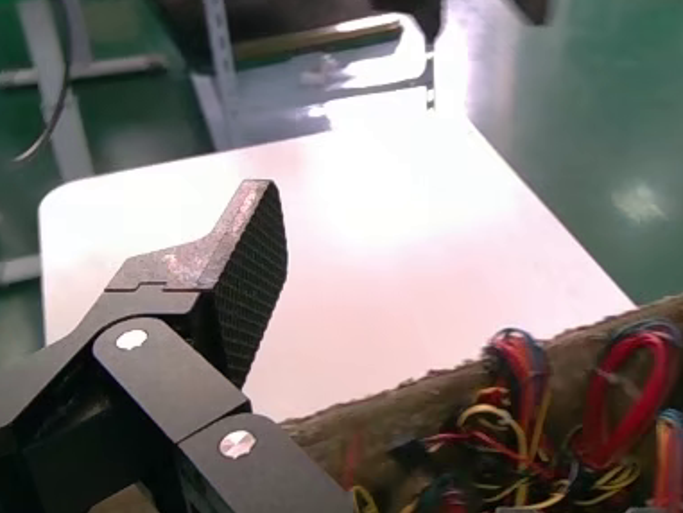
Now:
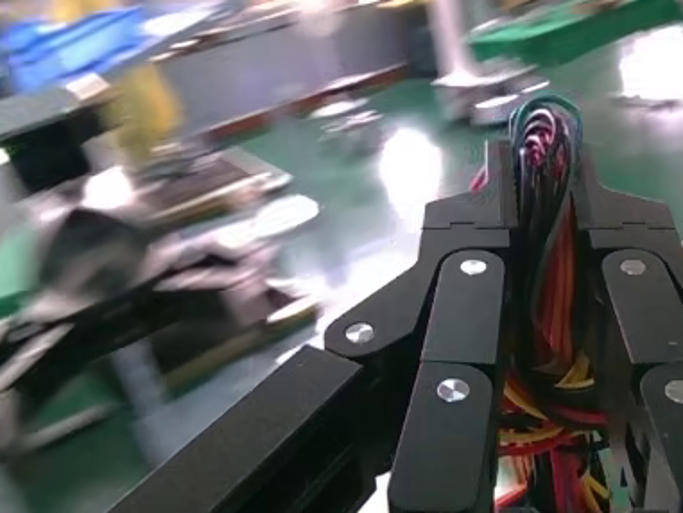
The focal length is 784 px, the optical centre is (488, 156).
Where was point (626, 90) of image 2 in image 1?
out of view
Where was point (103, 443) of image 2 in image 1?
[149, 93]
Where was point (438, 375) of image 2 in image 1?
on the gripper
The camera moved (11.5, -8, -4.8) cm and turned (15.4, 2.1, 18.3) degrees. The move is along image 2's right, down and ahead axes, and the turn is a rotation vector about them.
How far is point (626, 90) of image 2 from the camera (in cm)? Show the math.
Match in image 1: out of view, so can't triangulate
Depth ≈ 424.3 cm
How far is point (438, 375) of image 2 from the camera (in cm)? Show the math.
Match in image 1: it moves with the camera, so can't triangulate
Depth ≈ 9.2 cm
